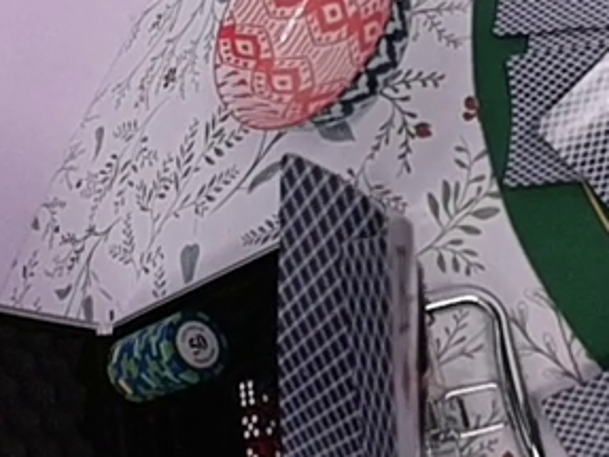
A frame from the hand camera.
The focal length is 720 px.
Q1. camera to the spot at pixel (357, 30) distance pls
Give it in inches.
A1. The estimated depth of the spot at pixel (357, 30) from the camera is 14.8 in.

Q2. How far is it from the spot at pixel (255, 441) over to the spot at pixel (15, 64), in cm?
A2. Measured in 3D, the distance from the spot at pixel (255, 441) to the spot at pixel (15, 64) is 34.5 cm.

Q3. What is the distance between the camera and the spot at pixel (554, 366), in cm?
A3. The spot at pixel (554, 366) lies at roughly 27.9 cm from the camera.

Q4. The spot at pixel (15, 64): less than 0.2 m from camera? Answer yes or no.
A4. no

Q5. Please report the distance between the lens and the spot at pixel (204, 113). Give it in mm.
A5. The range from the camera to the spot at pixel (204, 113) is 466 mm.

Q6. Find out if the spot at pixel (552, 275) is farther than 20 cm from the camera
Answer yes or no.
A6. yes

